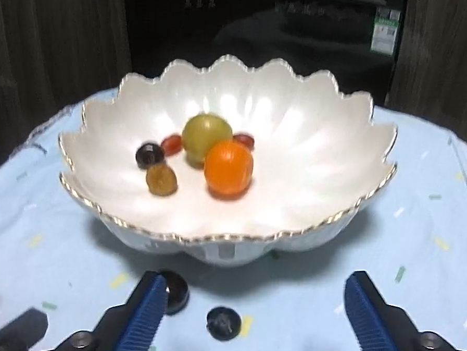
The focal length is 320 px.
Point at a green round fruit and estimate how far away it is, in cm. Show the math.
Location: (206, 136)
Opposite edges: (185, 153), (221, 118)
Size in the image = sqrt((221 - 185)**2 + (153 - 118)**2) = 50 px
Actual size ~ 4.5 cm
Depth = focal length * actual size / size in the image = 320 * 4.5 / 50 = 28.8 cm
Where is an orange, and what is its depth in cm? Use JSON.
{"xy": [228, 169], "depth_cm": 24.5}
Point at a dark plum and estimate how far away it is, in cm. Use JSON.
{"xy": [149, 155], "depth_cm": 28.2}
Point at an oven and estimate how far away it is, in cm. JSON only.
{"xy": [266, 27], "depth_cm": 54.5}
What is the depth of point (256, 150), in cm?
32.0
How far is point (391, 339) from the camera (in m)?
0.074
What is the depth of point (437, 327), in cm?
17.2
